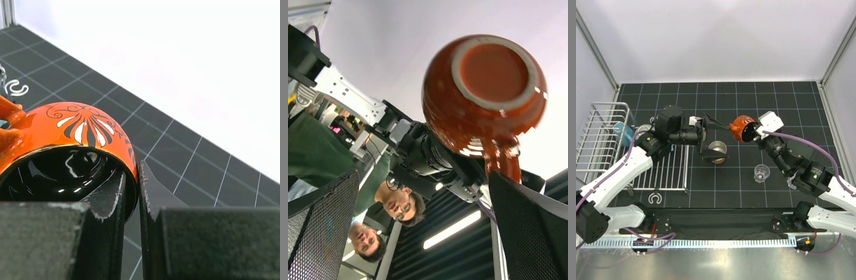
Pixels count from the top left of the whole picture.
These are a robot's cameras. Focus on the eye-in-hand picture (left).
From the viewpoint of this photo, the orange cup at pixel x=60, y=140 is 0.099m away.
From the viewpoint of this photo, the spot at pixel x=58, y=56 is 0.755m away.
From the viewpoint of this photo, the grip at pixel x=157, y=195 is 0.091m away.
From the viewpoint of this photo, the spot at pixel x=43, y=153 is 0.097m away.
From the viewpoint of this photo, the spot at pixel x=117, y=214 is 0.079m away.
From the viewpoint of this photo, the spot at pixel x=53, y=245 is 0.031m away.
